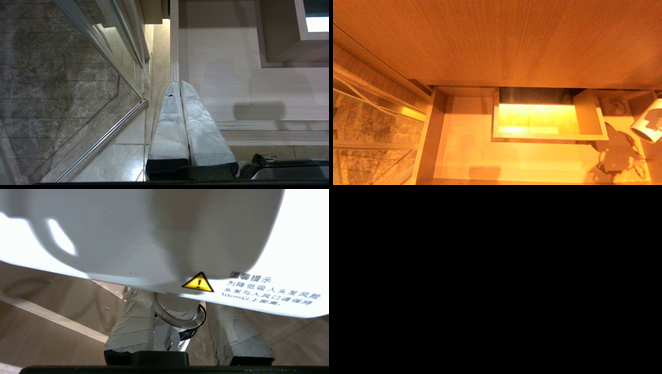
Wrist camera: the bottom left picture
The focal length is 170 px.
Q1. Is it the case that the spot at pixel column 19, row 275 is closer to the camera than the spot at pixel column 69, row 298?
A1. Yes.

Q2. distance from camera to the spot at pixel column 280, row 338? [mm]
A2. About 277 millimeters.

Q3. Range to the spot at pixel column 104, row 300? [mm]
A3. About 326 millimeters.

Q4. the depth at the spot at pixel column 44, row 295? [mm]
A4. About 237 millimeters.

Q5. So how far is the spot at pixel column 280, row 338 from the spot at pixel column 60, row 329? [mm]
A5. About 350 millimeters.

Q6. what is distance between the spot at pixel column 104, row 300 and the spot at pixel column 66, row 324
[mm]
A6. About 89 millimeters.

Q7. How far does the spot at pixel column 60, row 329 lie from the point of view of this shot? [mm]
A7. About 238 millimeters.

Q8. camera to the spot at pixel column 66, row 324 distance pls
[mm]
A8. About 245 millimeters.

